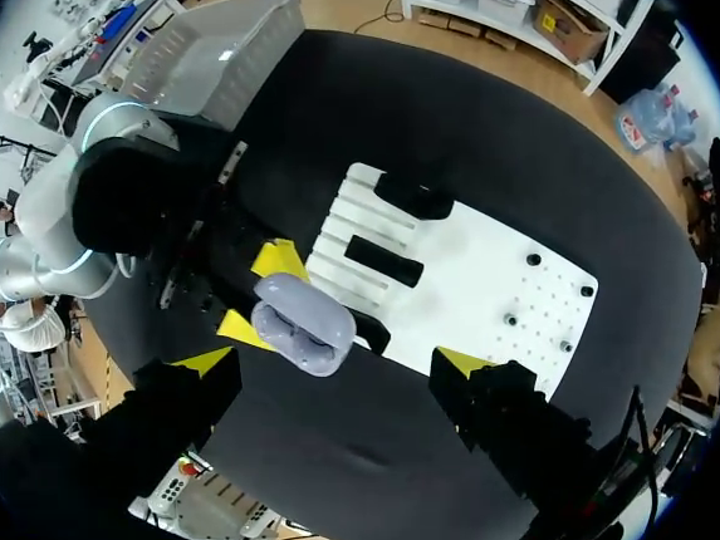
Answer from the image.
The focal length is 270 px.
Question: Give the depth of the open case at (303, 322) relative to the camera.
Answer: Approximately 10.3 centimeters.

Question: Estimate the distance that separates pixel (466, 48) and the open case at (303, 322).
Answer: Just about 156.8 centimeters.

Question: Looking at this photo, is pixel (339, 116) or pixel (466, 48) farther from where the picture was taken?
Answer: Pixel (466, 48) is the farther one.

Question: If you measured straight from pixel (163, 268) to pixel (288, 79) with a ruler, what would you get?
Answer: roughly 28.2 centimeters

Question: Which one is closer to the lens, pixel (376, 57) or pixel (125, 352), in this image?
Answer: It looks like pixel (376, 57) is nearer.

Question: I'm trying to figure out if pixel (288, 79) or pixel (163, 268) is closer to the camera. Which?
Answer: Pixel (163, 268) sits closer.

